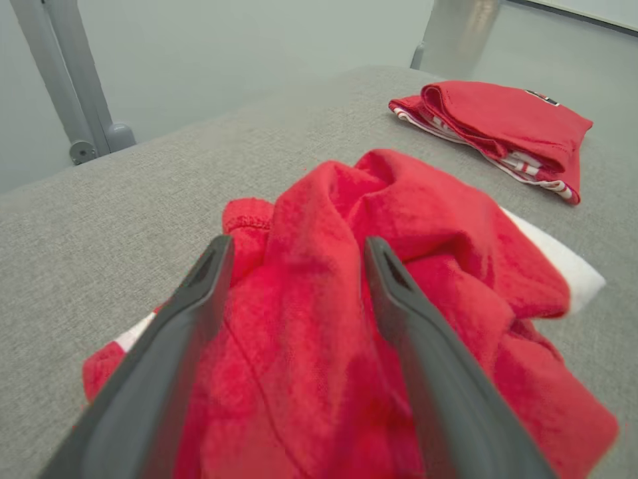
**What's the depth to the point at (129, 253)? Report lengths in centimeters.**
17.4 centimeters

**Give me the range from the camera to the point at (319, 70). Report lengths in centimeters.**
78.3 centimeters

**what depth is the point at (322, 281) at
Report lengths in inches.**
3.6 inches

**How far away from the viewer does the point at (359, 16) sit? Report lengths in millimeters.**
774 millimeters

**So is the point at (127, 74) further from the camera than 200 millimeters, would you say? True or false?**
true

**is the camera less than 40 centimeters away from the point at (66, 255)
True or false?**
true

